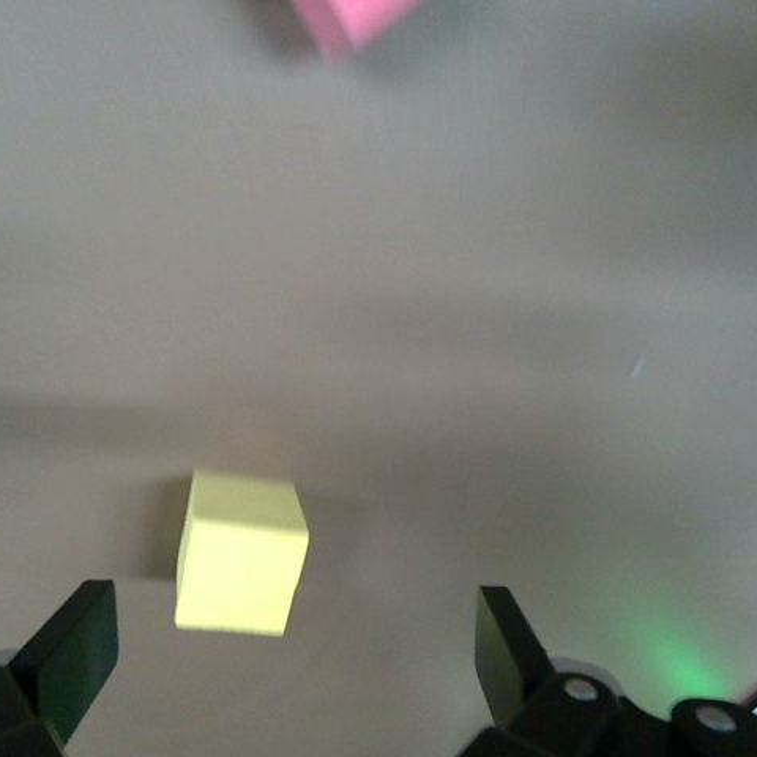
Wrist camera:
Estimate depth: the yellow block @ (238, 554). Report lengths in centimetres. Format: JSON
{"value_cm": 30.6}
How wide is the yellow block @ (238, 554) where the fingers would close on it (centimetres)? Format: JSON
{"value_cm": 6.3}
